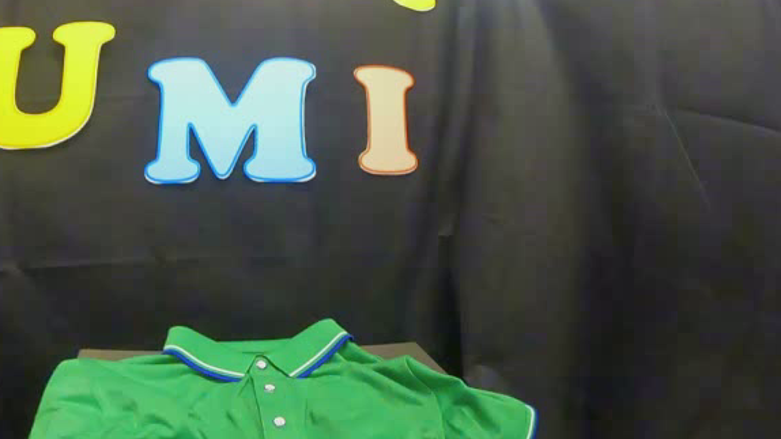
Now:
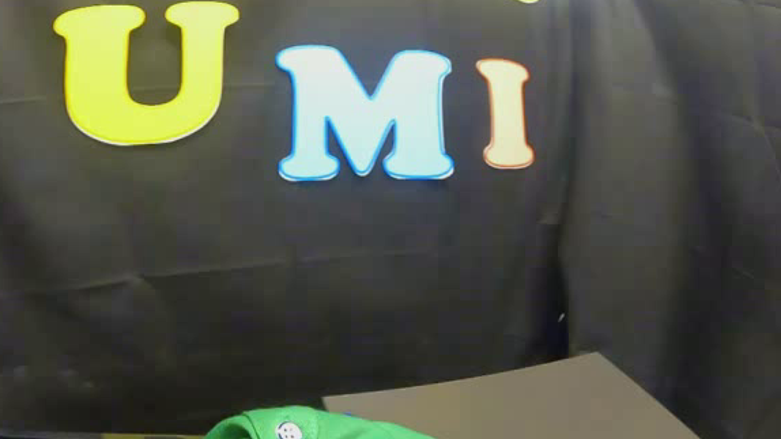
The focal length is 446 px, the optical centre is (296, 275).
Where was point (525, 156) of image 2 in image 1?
[407, 163]
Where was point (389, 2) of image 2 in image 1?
[262, 15]
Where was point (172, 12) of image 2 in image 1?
[59, 32]
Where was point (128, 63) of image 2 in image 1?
[18, 77]
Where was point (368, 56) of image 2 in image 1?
[234, 66]
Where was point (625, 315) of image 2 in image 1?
[521, 326]
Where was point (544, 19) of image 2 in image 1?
[441, 27]
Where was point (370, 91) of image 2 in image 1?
[233, 99]
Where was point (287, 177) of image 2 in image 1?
[152, 180]
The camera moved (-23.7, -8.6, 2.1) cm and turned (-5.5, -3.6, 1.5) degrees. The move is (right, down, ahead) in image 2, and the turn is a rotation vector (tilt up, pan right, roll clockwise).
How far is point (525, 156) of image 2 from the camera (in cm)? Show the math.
Same point in image 1: (407, 163)
Lens distortion: too large to triangulate
Depth ≈ 95.3 cm
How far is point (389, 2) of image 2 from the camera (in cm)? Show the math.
Same point in image 1: (262, 15)
Lens distortion: too large to triangulate
Depth ≈ 75.6 cm
